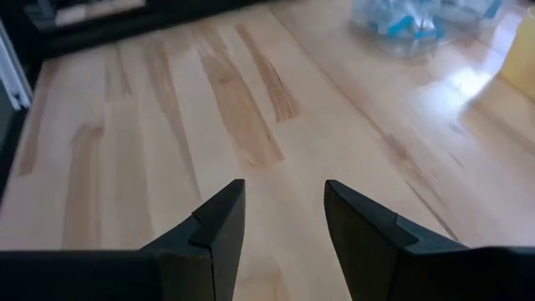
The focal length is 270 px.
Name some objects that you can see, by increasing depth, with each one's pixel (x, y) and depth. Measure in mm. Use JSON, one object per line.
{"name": "yellow container", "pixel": [518, 68], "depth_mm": 288}
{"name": "clear plastic bag", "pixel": [401, 28], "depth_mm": 351}
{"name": "black metal frame", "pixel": [33, 46], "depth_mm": 410}

